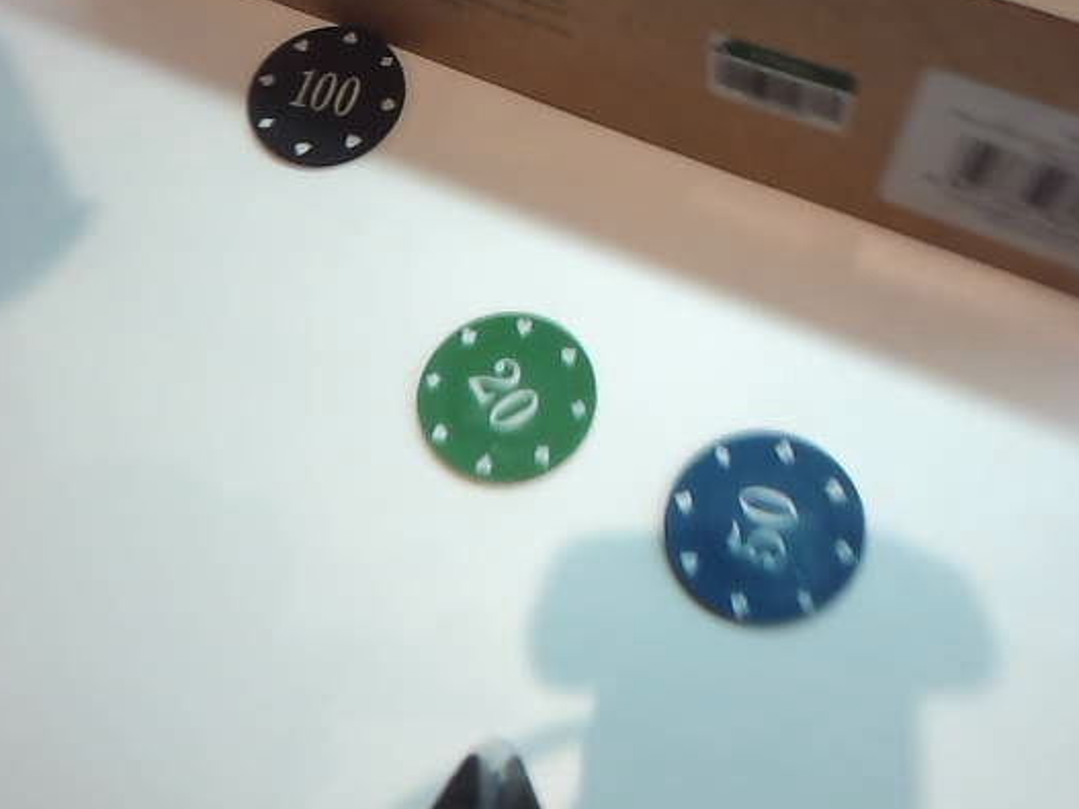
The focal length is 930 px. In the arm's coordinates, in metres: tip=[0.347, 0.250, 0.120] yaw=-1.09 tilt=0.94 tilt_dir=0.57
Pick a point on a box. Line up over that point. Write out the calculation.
Box: at (991, 93)
Spot straight below the gripper: (589, 766)
Error right in the image ≈ 0.072 m
Error up in the image ≈ 0.103 m
Image right, in the arm's axes = (cos(yaw), sin(yaw)) = (cos(-1.09), sin(-1.09)) = (0.462, -0.887)
Image up, in the arm's axes = (-sin(yaw), cos(yaw)) = (0.887, 0.462)
Move = error right × image right + error up × image up = 0.072 × (0.462, -0.887) + 0.103 × (0.887, 0.462) = (0.125, -0.016) m
New position = tip + move = (0.347, 0.250) + (0.125, -0.016) = (0.472, 0.234) m
Length of the move = √(0.125² + (-0.016)²) = 0.126 m
Lined up already (within 0.02 m)? 0.126 ≥ 0.02, so no
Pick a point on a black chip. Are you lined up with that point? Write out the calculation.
Black chip: at (328, 91)
Spot straight below the gripper: (589, 766)
Error right in the image ≈ -0.064 m
Error up in the image ≈ 0.150 m
Image right, in the arm's axes = (cos(yaw), sin(yaw)) = (cos(-1.09), sin(-1.09)) = (0.462, -0.887)
Image up, in the arm's axes = (-sin(yaw), cos(yaw)) = (0.887, 0.462)
Move = error right × image right + error up × image up = -0.064 × (0.462, -0.887) + 0.150 × (0.887, 0.462) = (0.103, 0.126) m
New position = tip + move = (0.347, 0.250) + (0.103, 0.126) = (0.450, 0.376) m
Length of the move = √(0.103² + 0.126²) = 0.163 m
Lined up (within 0.02 m)? 0.163 ≥ 0.02, so no
